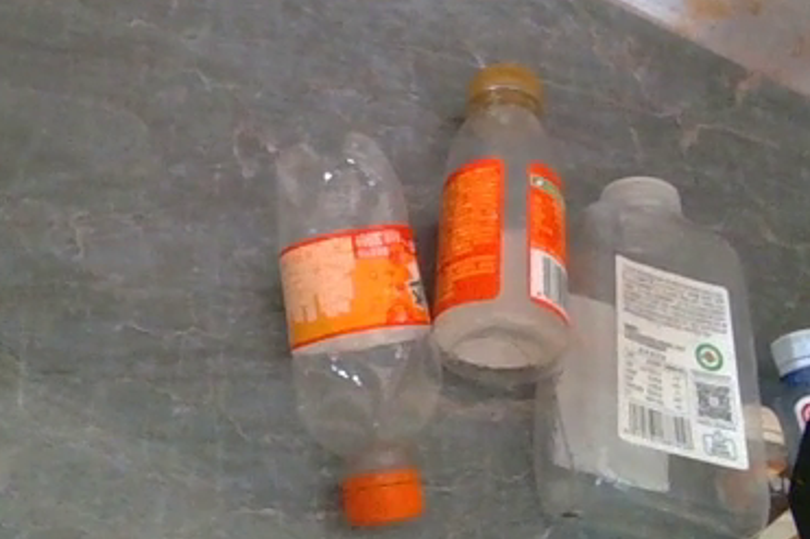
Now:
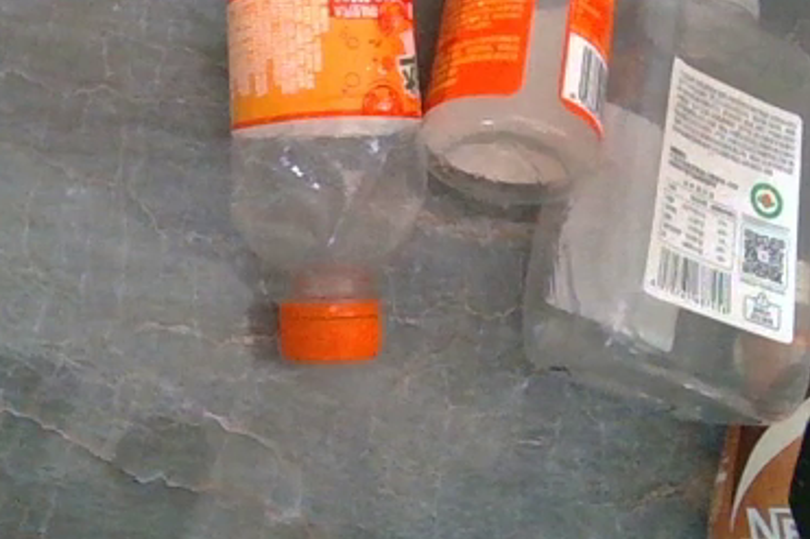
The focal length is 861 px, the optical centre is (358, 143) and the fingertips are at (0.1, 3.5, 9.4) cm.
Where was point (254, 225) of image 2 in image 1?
[315, 422]
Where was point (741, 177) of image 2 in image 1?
[685, 341]
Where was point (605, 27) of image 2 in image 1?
[559, 239]
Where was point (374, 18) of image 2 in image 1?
[387, 256]
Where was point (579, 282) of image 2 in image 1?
[571, 438]
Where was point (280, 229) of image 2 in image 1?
[335, 422]
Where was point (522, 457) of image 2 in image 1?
out of view
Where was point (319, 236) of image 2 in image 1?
[365, 424]
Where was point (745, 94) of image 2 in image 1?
[678, 276]
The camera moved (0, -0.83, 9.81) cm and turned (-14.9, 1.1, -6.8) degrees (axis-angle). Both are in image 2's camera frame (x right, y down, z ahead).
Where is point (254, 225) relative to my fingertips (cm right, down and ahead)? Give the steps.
In image 1: (315, 422)
Lens distortion: small
Corrected for the turn = (315, 422) rotated by (14.9, -1.1, 6.8) degrees = (282, 182)
Disparity in y = 182 − 225 = -43 px
Pixels from centre = 182 − 143 = 39 px
Depth = (focal length × move down − pixels from centre × move ahead) ÷ disparity = (861 × (-0.83) − 39 × 9.81) ÷ (-43) = (-714.63 − 382.59) ÷ (-43) = -1097.22 ÷ (-43) = 25.5 cm
Right of the camera = (x − centre x) × depth ÷ focal length = (254 − 358) × 25.5 ÷ 861 = -3.1 cm
Down from the camera = (y − centre y) × depth ÷ focal length = (225 − 143) × 25.5 ÷ 861 = 2.4 cm
From the fingertips = (right, down, depth) − fingertips = (-3.1, 2.4, 25.5) − (0.1, 3.5, 9.4) = (-3.2, -1.1, 16.1) cm
Between the fingers? no
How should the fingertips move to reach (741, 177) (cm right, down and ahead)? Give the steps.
In image 1: (685, 341)
Lens distortion: small
Corrected for the turn = (685, 341) rotated by (14.9, -1.1, 6.8) degrees = (645, 148)
Disparity in x = 645 − 741 = -96 px
Pixels from centre = 645 − 358 = 287 px
Depth = (focal length × move right − pixels from centre × move ahead) ÷ disparity = (861 × 0 − 287 × 9.81) ÷ (-96) = (0 − 2815.47) ÷ (-96) = -2815.47 ÷ (-96) = 29.3 cm
Right of the camera = (x − centre x) × depth ÷ focal length = (741 − 358) × 29.3 ÷ 861 = 13.0 cm
Down from the camera = (y − centre y) × depth ÷ focal length = (177 − 143) × 29.3 ÷ 861 = 1.2 cm
From the fingertips = (right, down, depth) − fingertips = (13.0, 1.2, 29.3) − (0.1, 3.5, 9.4) = (12.9, -2.3, 19.9) cm
Between the fingers? no
